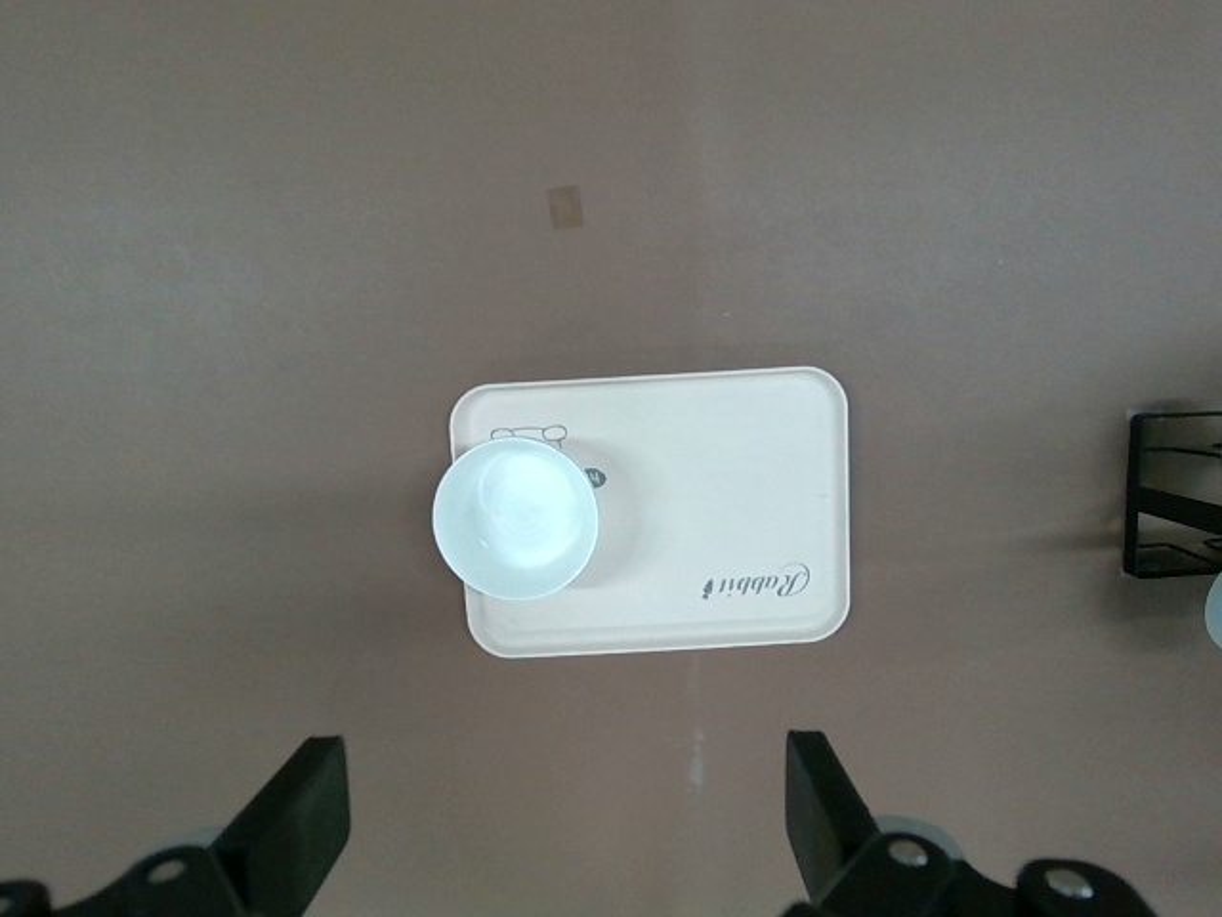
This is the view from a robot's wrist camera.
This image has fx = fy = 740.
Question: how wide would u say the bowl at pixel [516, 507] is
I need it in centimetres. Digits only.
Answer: 11.8

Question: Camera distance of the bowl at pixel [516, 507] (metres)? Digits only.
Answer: 0.571

